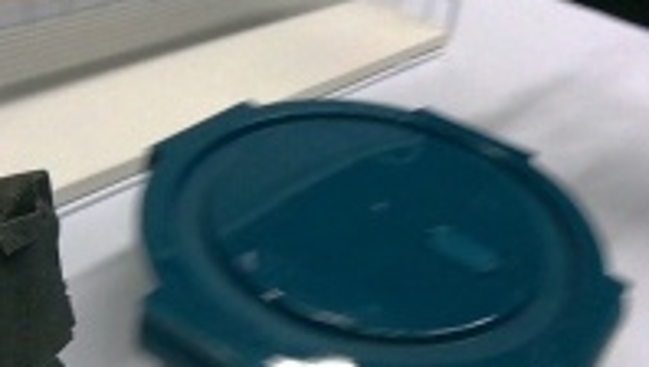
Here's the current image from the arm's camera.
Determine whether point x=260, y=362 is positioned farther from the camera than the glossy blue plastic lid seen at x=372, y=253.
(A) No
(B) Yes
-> (A) No
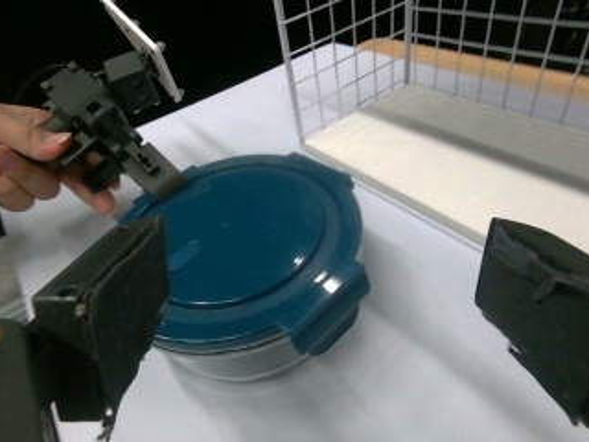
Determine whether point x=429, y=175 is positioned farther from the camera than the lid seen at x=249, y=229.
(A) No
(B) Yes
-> (B) Yes
